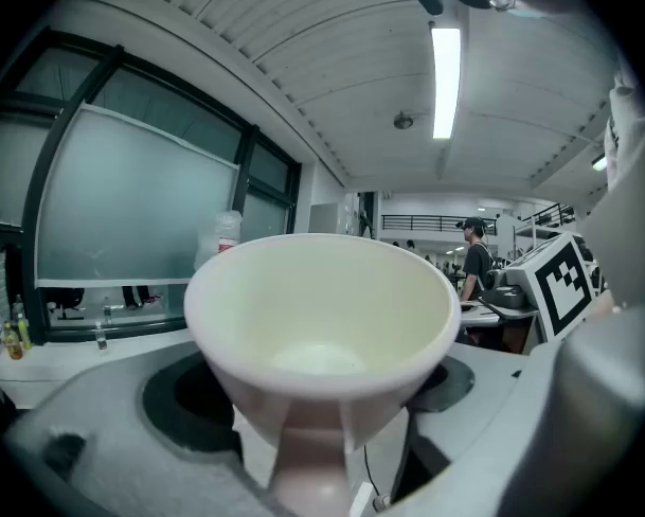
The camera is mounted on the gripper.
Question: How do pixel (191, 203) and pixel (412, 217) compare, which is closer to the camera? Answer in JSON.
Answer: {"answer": "pixel (191, 203)"}

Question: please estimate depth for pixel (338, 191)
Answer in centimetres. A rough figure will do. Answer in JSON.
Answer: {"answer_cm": 285}

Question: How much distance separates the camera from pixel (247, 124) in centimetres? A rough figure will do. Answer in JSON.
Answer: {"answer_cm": 137}

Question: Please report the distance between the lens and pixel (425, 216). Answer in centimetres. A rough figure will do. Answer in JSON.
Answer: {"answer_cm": 626}

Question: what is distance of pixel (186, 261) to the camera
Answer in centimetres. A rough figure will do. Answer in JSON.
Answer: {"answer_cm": 111}

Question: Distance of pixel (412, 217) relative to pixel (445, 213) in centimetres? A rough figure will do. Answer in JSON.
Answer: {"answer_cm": 145}

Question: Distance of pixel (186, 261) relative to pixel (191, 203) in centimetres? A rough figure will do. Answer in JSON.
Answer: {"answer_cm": 49}

